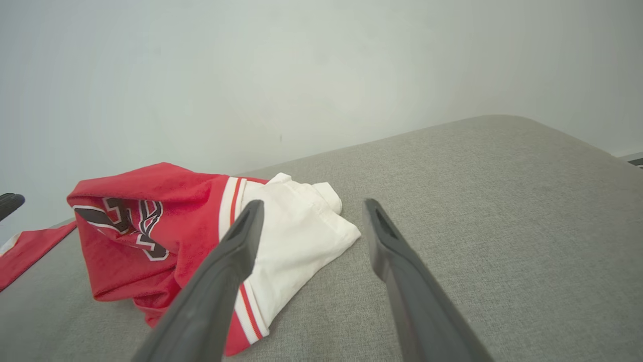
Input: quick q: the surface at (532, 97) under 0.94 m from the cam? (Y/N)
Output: Y
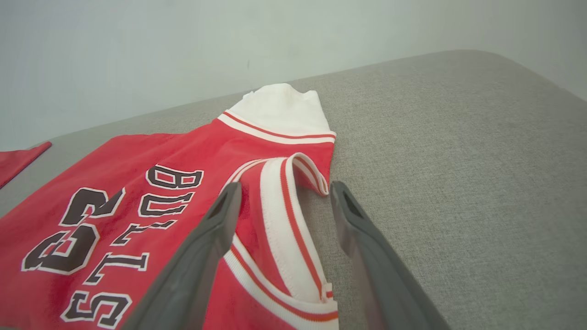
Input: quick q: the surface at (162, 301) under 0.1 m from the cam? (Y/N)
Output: Y
